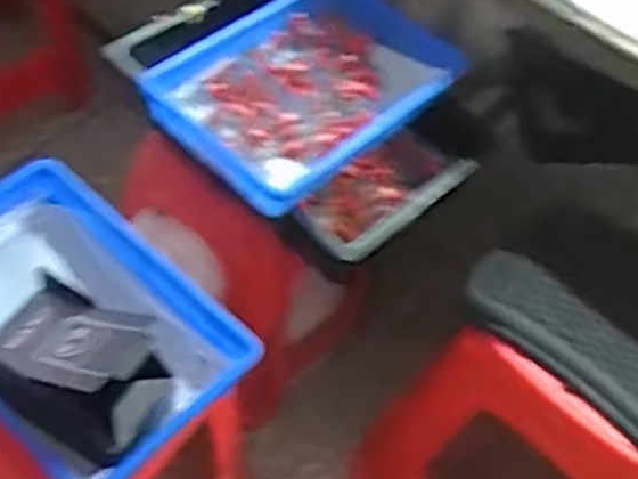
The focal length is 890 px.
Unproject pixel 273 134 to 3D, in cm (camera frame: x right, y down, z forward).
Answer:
(-5.5, -12.8, 107.5)

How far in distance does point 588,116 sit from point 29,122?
1.015m

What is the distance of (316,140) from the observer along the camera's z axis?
1.088 metres

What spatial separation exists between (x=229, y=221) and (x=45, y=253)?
0.302m

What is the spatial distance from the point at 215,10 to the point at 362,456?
0.686 metres

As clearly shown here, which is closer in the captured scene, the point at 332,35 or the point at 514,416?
the point at 514,416

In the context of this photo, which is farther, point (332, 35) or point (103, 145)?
point (103, 145)

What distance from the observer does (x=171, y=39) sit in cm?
119.6

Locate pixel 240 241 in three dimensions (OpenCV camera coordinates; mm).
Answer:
(-113, 2, 1287)

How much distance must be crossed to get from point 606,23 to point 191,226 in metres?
0.608

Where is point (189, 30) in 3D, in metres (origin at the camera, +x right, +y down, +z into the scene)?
(-0.173, -0.280, 1.182)

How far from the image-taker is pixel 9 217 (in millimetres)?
1019

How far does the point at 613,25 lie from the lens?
41.92 inches

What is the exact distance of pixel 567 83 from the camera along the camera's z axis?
1.581 m

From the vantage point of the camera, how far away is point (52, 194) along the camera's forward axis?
1050 mm

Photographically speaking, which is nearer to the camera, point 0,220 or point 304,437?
point 0,220

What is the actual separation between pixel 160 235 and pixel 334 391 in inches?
15.43

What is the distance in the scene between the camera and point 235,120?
1.072 m

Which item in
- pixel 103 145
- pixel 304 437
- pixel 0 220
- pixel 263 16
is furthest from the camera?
pixel 103 145

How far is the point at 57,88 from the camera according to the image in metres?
1.580

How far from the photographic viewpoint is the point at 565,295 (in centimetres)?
108.8

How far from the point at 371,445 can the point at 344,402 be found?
11.7 cm

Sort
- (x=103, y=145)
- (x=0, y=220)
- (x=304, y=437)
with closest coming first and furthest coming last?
(x=0, y=220), (x=304, y=437), (x=103, y=145)
